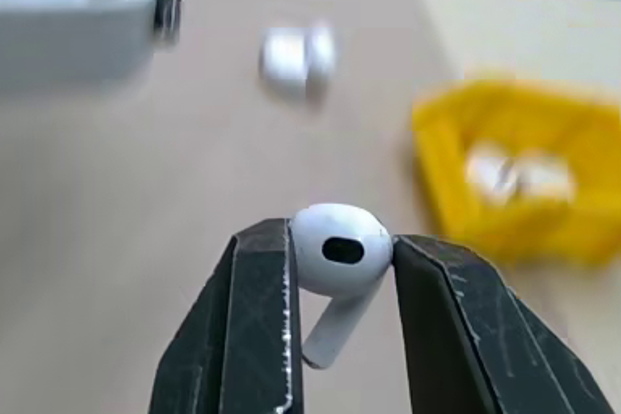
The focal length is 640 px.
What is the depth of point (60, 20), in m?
0.13
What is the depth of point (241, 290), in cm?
7.1
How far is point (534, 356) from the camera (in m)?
0.07
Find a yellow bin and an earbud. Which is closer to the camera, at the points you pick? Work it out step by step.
Yellow bin: at (515, 126), depth ≈ 46.8 cm
Earbud: at (343, 248), depth ≈ 9.9 cm
Depths: 9.9 < 46.8
Closer to the camera: earbud
